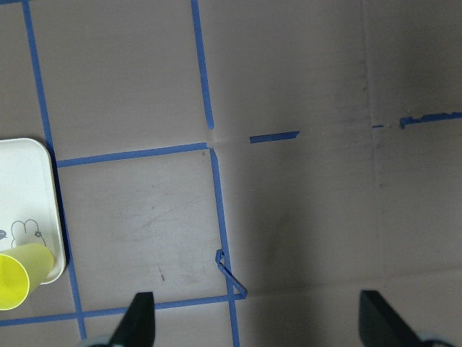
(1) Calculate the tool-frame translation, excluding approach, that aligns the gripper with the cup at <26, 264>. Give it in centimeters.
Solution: Left 28.5 centimeters and down 8.9 centimeters
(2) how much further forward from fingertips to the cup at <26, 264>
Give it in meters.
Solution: 0.271 meters
